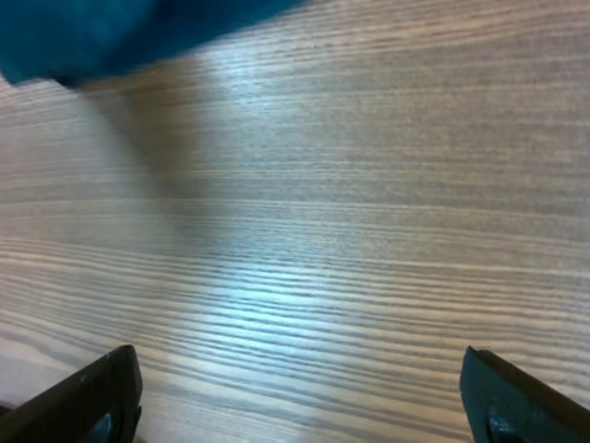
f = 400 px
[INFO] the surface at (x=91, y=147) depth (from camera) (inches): 12
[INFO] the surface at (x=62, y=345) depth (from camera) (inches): 16
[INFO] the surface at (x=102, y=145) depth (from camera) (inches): 12
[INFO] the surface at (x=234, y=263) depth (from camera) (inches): 11
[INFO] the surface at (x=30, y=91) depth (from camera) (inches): 13
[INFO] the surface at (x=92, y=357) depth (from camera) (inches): 16
